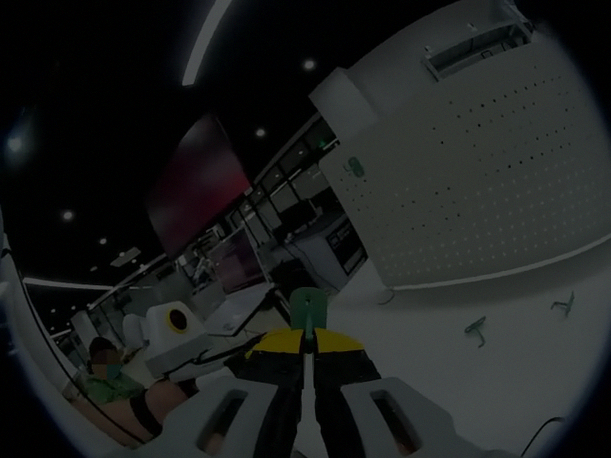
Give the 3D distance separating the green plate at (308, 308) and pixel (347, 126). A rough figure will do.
about 112 inches
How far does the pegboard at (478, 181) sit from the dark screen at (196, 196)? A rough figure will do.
about 31 inches
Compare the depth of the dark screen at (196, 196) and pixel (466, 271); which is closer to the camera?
pixel (466, 271)
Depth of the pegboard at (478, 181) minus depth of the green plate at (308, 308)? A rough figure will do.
about 4 inches
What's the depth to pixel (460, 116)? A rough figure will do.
about 8 inches
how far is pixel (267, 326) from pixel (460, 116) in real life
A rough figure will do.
about 108 inches
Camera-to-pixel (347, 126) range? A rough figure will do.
about 97 inches
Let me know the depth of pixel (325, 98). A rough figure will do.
about 96 inches
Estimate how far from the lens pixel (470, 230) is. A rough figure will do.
about 11 inches
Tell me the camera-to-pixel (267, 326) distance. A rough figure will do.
about 96 inches
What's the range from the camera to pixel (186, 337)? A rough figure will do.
about 6 inches
